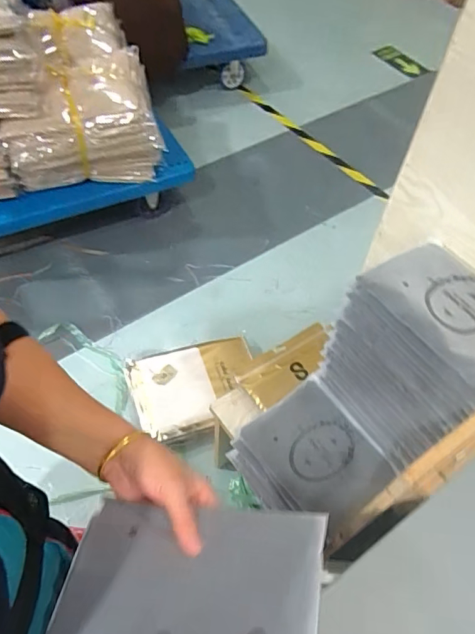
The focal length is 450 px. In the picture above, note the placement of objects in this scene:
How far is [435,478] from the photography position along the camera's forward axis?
418mm

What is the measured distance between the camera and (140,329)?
1361 millimetres

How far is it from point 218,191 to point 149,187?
0.32 meters

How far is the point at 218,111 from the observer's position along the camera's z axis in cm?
206.1

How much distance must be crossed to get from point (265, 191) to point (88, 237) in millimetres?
636

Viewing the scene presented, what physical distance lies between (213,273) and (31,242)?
1.894ft

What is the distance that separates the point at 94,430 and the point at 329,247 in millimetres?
1331

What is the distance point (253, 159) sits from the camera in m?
1.84

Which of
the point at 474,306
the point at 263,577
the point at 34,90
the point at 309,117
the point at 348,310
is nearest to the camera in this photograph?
the point at 263,577

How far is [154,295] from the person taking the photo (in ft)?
4.68

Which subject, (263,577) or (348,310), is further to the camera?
(348,310)

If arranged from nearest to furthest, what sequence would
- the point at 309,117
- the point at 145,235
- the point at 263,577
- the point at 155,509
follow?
the point at 263,577, the point at 155,509, the point at 145,235, the point at 309,117

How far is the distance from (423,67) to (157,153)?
1.57 m

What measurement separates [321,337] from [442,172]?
1.277ft

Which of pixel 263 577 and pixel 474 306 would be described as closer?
pixel 263 577

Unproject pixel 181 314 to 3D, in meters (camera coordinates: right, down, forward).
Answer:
(-0.172, 0.013, 1.409)

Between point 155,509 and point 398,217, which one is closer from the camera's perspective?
point 155,509

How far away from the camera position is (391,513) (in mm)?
440

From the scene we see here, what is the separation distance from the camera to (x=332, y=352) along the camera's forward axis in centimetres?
70.0

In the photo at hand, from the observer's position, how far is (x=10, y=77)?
3.844 feet

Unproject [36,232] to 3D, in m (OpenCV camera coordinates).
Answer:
(-0.643, -0.240, 1.527)

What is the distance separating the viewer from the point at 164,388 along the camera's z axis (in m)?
1.16

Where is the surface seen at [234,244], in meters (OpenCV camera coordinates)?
(-0.009, -0.216, 1.589)
